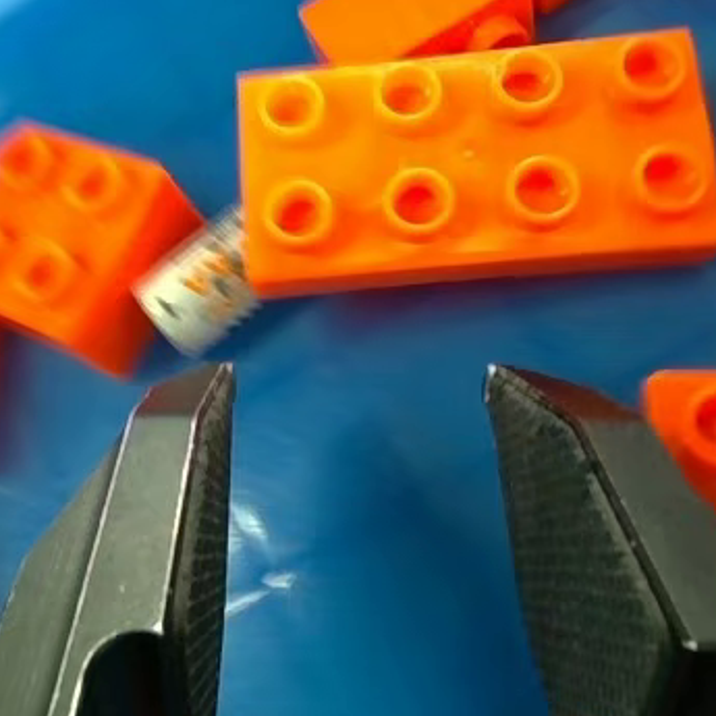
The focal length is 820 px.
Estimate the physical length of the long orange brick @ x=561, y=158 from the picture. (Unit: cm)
about 6.3 centimetres
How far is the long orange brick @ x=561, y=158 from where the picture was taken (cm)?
about 11.0 centimetres
